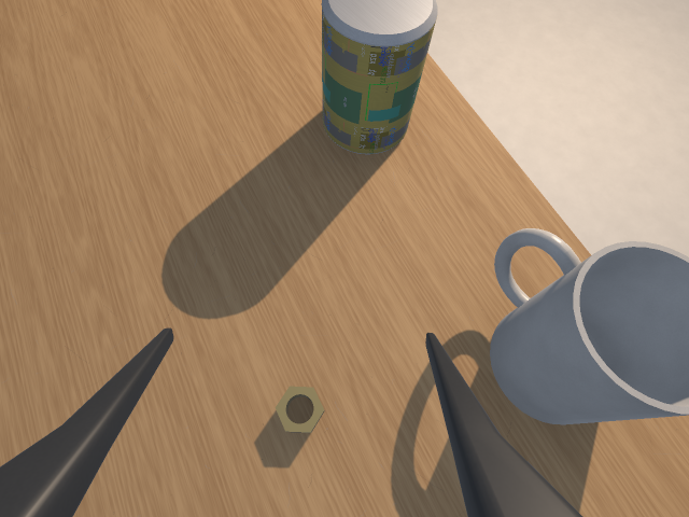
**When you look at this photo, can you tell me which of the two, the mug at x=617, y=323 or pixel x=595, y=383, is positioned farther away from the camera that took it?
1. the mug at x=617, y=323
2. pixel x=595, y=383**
1

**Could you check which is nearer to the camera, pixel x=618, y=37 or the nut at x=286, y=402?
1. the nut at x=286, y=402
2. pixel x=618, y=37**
1

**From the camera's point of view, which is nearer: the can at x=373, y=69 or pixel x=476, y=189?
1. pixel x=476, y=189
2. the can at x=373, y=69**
2

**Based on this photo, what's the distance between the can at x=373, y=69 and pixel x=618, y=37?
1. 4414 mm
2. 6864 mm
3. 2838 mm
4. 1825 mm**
4

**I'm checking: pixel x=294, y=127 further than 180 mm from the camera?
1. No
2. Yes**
2

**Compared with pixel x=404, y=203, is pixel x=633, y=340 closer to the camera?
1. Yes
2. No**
1

